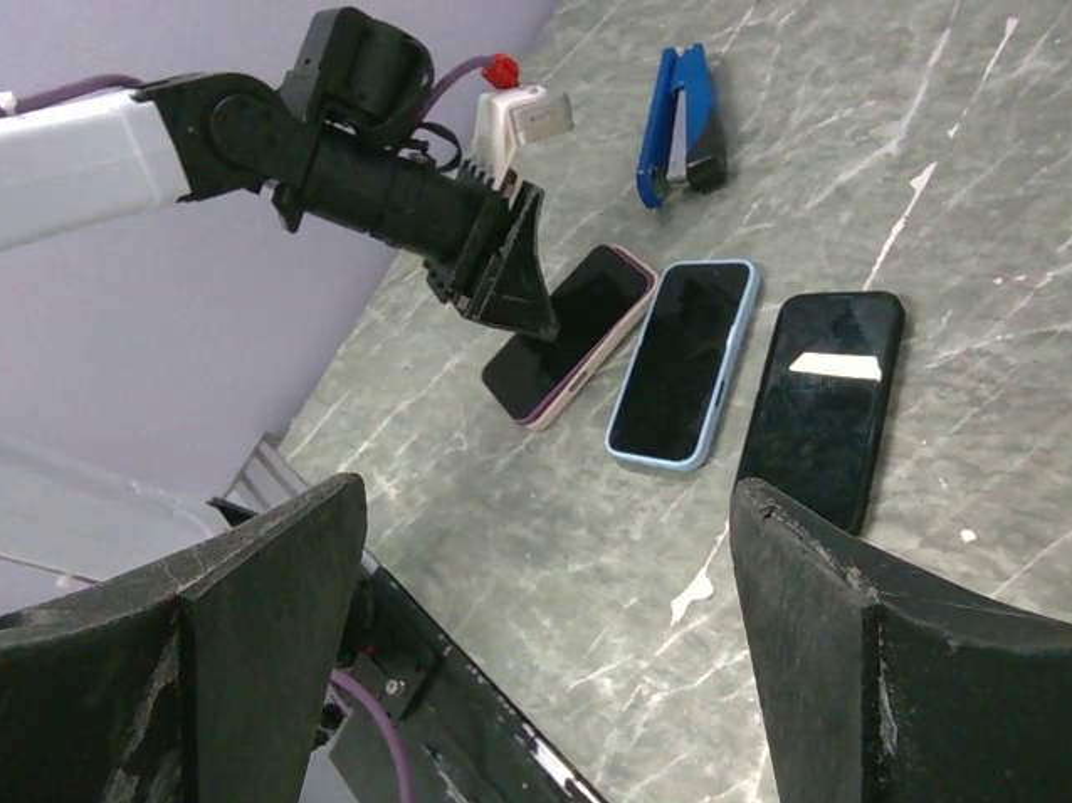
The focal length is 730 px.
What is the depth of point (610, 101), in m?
0.68
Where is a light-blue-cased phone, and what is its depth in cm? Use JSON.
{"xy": [664, 419], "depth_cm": 48.0}
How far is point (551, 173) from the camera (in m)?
0.69
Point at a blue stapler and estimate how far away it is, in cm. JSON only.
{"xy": [684, 143], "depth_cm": 56.0}
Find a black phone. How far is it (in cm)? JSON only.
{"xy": [822, 398], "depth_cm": 42.2}
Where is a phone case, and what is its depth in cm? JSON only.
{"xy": [694, 461], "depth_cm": 45.6}
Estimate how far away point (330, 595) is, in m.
0.13
